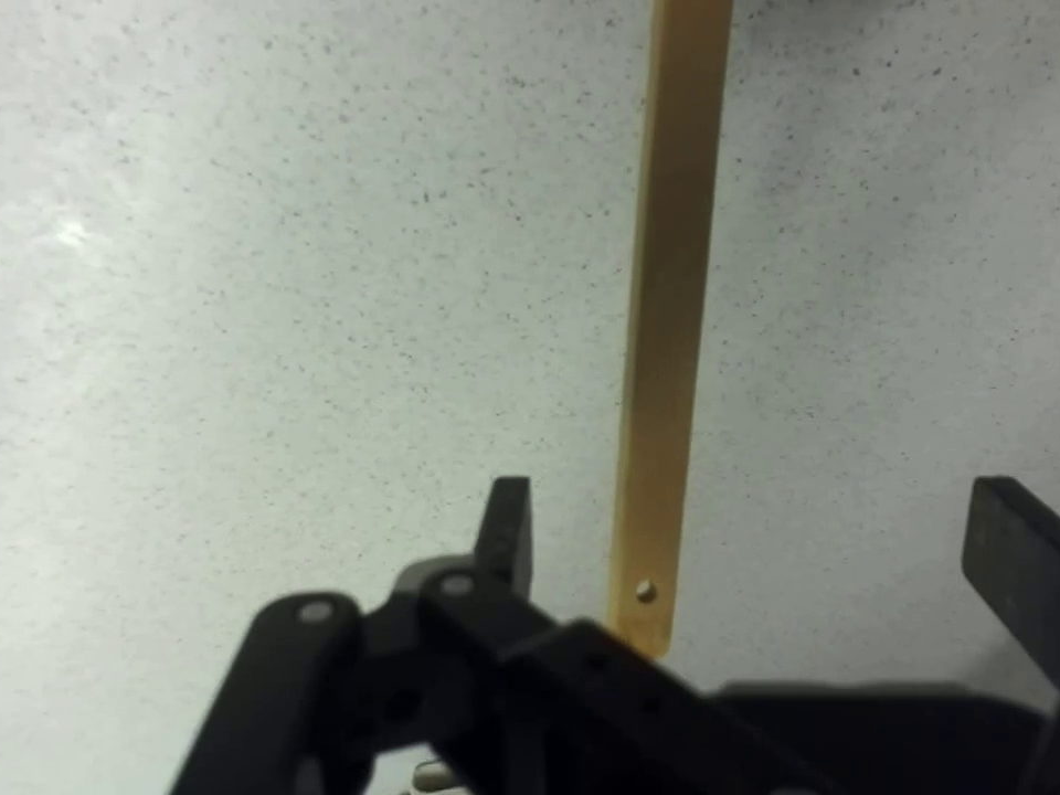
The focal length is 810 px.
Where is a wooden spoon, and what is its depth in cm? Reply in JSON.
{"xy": [664, 363], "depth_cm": 15.7}
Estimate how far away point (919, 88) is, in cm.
28.0
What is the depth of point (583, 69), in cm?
25.8
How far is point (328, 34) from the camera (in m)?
0.24
